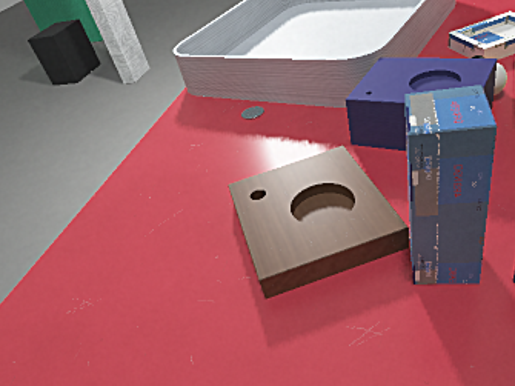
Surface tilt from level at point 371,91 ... 0 deg
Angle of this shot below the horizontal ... 36 deg
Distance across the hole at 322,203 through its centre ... 4.5 centimeters
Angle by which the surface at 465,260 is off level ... 90 deg
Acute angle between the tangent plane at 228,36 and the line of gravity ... 0 deg
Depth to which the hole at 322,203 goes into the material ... 0.9 centimeters
